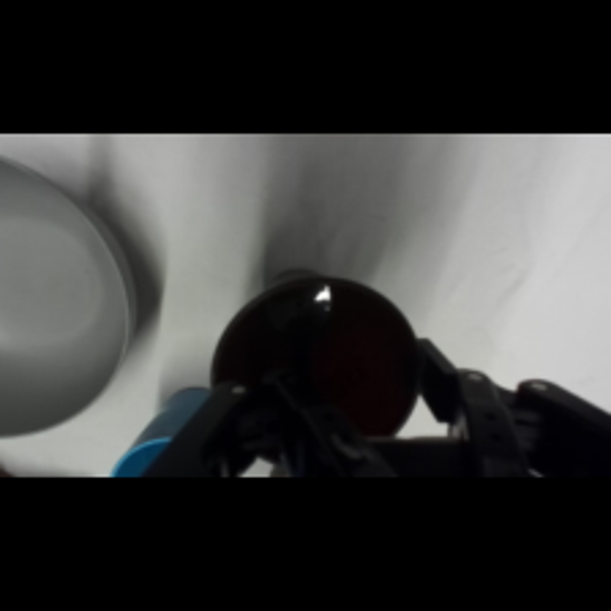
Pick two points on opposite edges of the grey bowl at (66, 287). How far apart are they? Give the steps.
Actual size ≈ 14.4 cm
Edge pixels: (68, 200), (68, 418)
Size in pixels = 418 - 200 = 218 px
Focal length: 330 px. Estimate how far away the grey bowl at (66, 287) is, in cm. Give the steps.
Distance from the camera = focal length × actual size / size in pixels = 330 × 14.4 / 218 = 21.8 cm
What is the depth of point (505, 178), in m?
0.255
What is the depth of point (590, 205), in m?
0.267
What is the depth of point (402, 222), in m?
0.255
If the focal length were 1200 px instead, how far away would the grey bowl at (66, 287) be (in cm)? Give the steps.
Distance from the camera = focal length × actual size / size in pixels = 1200 × 14.4 / 218 = 79.3 cm
